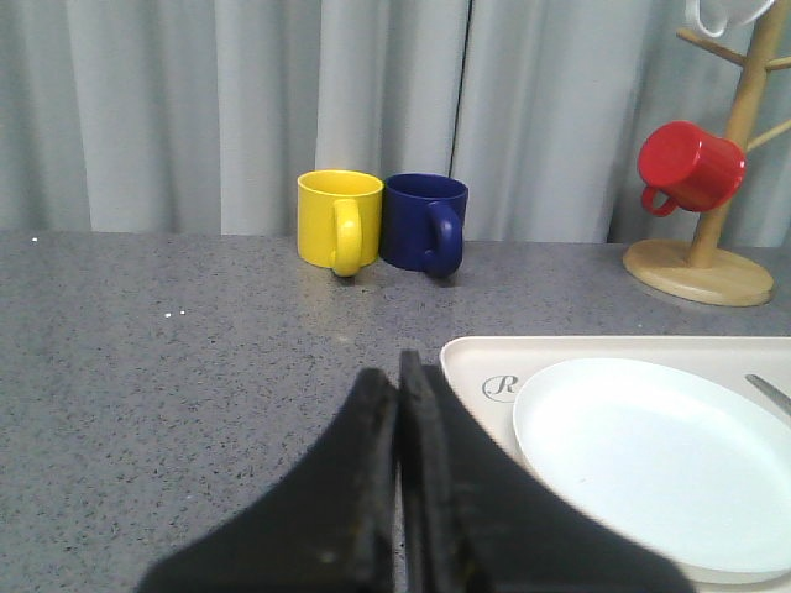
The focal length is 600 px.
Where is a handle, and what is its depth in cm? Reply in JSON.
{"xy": [443, 260], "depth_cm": 58.0}
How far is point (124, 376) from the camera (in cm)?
43.2
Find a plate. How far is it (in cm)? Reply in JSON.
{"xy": [655, 450], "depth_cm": 39.4}
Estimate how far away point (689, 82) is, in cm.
68.1
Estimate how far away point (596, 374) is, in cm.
45.0
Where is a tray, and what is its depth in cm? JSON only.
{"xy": [487, 370], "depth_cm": 46.8}
